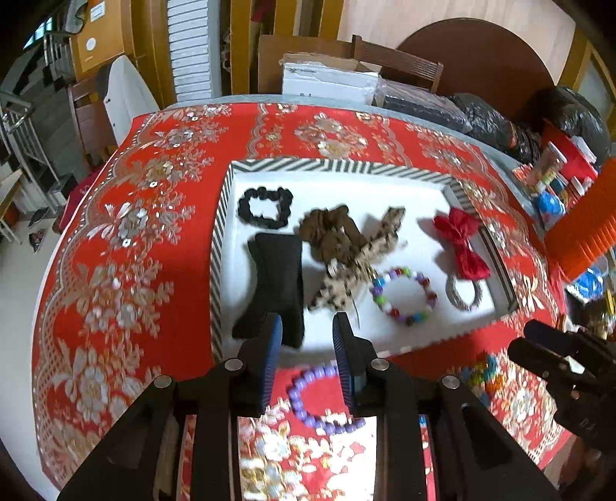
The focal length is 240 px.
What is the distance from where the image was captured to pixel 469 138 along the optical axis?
527 millimetres

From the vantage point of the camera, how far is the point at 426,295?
9.09 inches

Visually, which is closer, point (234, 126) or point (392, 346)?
point (392, 346)

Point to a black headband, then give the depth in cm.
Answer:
[275, 278], 18.7 cm

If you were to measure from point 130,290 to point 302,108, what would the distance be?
1.440 ft

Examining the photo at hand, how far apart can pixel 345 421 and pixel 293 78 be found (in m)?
0.699

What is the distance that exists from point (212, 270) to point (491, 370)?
301 millimetres

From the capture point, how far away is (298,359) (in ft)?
0.608

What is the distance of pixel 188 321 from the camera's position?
0.194 metres

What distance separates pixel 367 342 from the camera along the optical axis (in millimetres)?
92

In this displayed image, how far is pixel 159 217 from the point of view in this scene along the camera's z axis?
0.818 feet

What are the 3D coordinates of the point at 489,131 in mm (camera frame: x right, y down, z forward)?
(664, -470, 585)

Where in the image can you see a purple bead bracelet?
[320, 401]

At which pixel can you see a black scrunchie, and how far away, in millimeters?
[264,206], 269 millimeters

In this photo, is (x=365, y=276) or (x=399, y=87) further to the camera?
(x=399, y=87)

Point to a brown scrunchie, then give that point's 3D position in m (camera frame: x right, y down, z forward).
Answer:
(331, 235), at (0.022, -0.023, 0.228)

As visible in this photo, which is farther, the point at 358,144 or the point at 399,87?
the point at 399,87

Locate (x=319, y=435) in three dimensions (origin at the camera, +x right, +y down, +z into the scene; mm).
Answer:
(9, 145, 156)

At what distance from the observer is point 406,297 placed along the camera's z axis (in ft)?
0.747

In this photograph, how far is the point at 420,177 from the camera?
0.307m

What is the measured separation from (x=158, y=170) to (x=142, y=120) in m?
0.237
